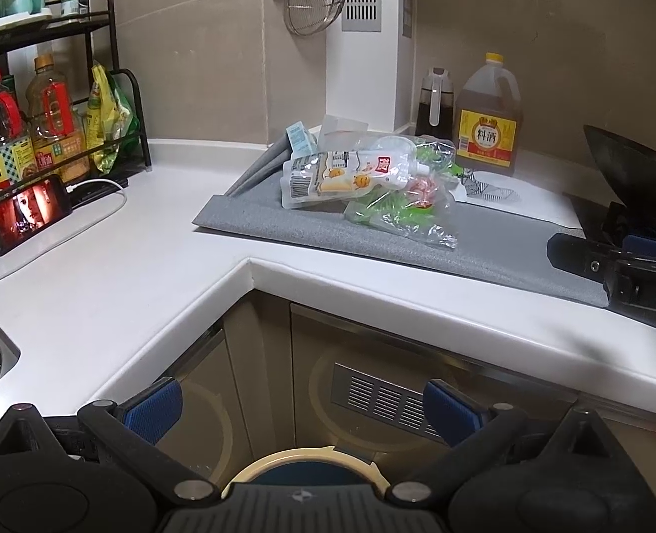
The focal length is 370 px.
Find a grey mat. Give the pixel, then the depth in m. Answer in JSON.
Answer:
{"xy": [276, 221], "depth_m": 0.433}

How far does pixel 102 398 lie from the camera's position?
0.24 metres

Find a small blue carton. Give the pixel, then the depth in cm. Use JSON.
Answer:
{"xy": [299, 139], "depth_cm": 56.7}

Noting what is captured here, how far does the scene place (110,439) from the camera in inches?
2.70

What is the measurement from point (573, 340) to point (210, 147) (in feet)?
2.03

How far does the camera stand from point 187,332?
12.95 inches

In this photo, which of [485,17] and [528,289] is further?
[485,17]

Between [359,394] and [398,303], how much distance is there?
17.8 centimetres

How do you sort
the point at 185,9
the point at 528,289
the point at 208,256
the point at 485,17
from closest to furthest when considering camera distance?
the point at 528,289 < the point at 208,256 < the point at 185,9 < the point at 485,17

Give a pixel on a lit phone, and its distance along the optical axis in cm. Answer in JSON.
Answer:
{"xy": [29, 211], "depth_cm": 45.5}

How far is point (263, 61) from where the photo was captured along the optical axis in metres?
0.52

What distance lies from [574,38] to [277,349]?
0.81 meters

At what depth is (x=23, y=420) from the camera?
0.224 feet

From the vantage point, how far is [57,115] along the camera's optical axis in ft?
1.59

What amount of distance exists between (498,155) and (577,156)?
207 mm

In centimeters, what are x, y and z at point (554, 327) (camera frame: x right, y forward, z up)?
(22.2, 31.3, -5.5)

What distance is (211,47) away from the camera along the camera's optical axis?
533 millimetres

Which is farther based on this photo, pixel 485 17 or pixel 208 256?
pixel 485 17

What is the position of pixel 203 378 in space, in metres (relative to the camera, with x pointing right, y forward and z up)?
(-0.135, 0.378, -0.121)

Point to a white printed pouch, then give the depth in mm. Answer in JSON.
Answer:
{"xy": [341, 179], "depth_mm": 458}

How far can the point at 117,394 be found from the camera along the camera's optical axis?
0.26 meters
